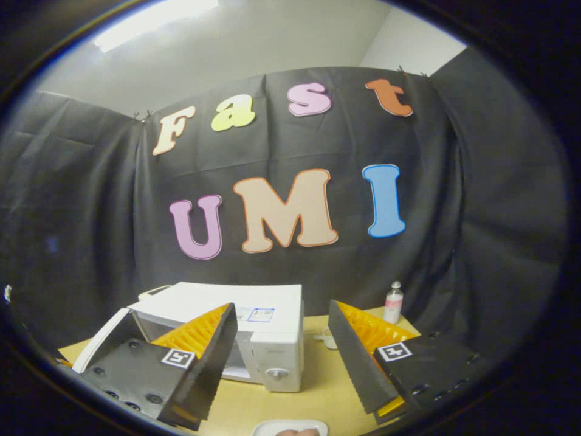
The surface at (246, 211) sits 75cm from the camera.
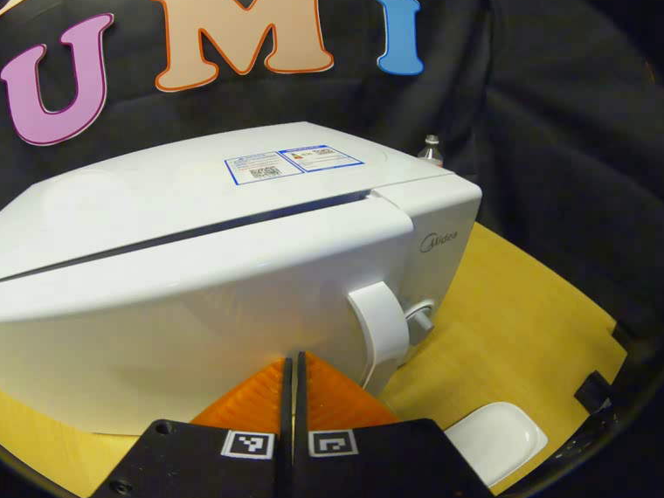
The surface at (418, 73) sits 53cm from the camera.
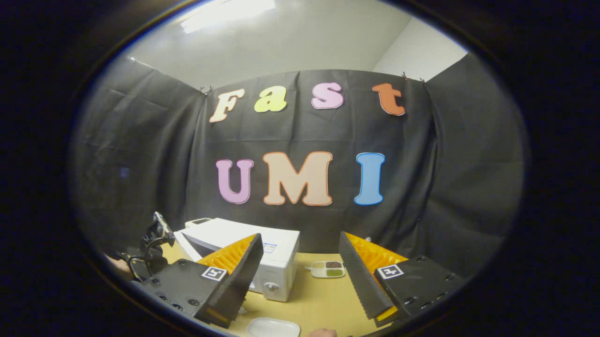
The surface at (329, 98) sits 81cm from the camera.
